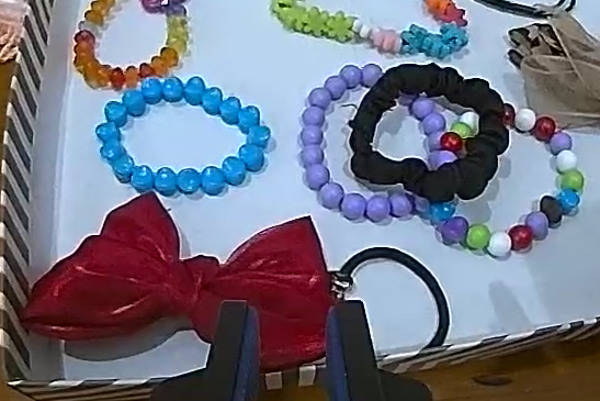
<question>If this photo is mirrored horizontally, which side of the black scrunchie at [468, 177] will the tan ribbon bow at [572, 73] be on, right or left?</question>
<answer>left</answer>
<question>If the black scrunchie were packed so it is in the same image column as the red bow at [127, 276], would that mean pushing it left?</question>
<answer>yes</answer>
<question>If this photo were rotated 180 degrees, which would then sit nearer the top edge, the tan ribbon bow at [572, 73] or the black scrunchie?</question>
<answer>the black scrunchie</answer>
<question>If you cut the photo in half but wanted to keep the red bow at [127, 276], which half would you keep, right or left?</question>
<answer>left</answer>
